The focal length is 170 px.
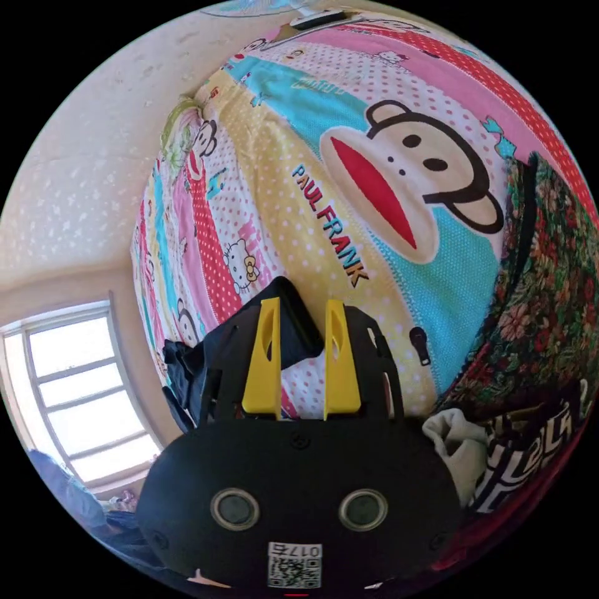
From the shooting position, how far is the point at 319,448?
4.2 centimetres
